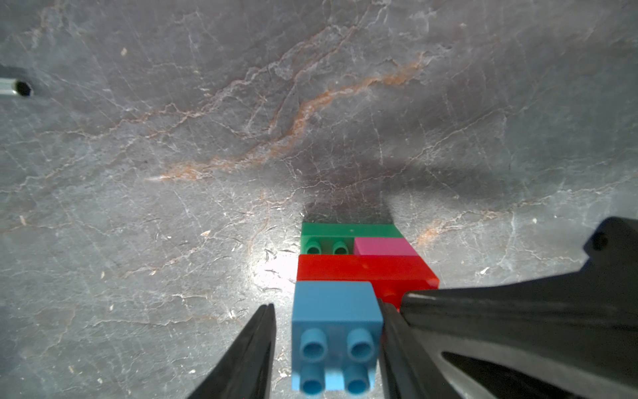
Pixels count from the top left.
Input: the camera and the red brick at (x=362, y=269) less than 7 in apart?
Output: yes
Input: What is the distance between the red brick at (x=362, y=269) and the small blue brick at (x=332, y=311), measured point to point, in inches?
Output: around 1.1 in
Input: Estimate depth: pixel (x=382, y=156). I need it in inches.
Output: around 5.5 in
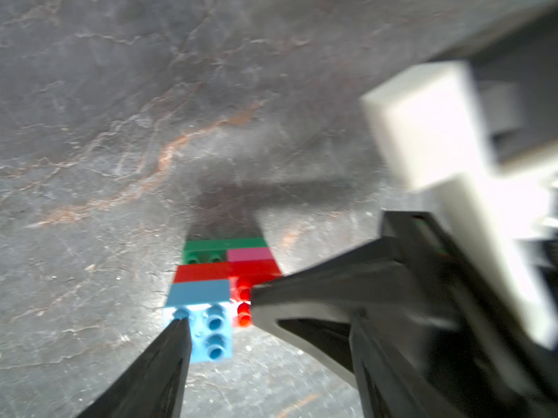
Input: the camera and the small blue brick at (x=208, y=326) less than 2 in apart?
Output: no
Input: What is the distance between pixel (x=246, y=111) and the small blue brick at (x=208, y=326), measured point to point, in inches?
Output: around 5.2 in
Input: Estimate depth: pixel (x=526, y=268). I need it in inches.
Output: around 3.0 in
